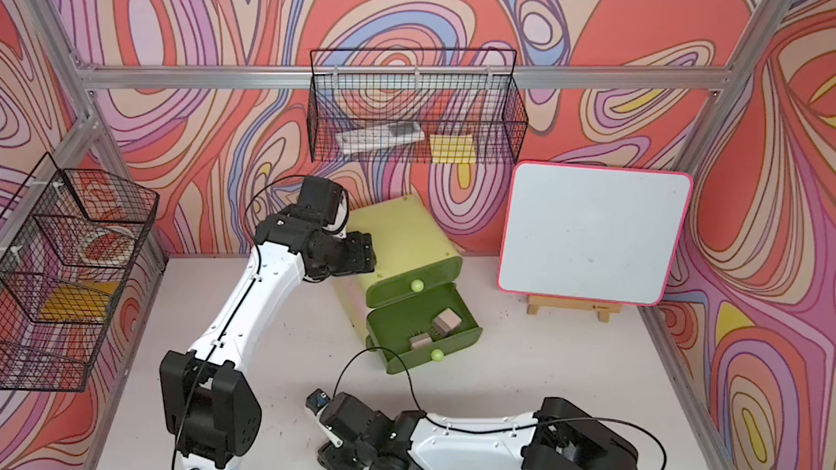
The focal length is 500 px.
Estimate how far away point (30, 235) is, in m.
0.76
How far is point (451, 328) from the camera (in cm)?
97.4
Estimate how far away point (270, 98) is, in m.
0.96
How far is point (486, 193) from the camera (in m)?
1.14
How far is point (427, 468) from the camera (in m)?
0.64
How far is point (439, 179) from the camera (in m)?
1.10
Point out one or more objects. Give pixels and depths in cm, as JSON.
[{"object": "yellow sponge in back basket", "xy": [461, 144], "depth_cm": 91.9}, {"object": "yellow item in left basket", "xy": [69, 301], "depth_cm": 72.8}, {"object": "grey box in back basket", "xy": [371, 139], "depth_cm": 90.8}, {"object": "pink framed whiteboard", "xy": [571, 230], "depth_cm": 102.7}, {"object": "wooden easel stand", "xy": [535, 303], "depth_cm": 109.8}]
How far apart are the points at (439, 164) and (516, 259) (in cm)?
26.5
